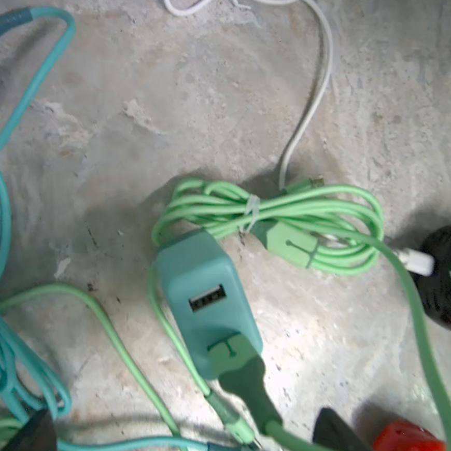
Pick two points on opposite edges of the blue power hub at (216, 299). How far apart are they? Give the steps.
True size: about 2.8 cm
Endpoints: (174, 317), (243, 288)
Size in the image = sqrt((243 - 174)^2 + (317 - 288)^2) = 75 px
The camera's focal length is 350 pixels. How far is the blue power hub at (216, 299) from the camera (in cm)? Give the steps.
Depth = focal length * true size / size in the image = 350 * 2.8 / 75 = 13.1 cm
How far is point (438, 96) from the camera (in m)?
0.211
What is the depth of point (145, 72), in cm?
18.0
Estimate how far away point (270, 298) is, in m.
0.186
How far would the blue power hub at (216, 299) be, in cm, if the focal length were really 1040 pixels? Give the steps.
Depth = focal length * true size / size in the image = 1040 * 2.8 / 75 = 38.8 cm
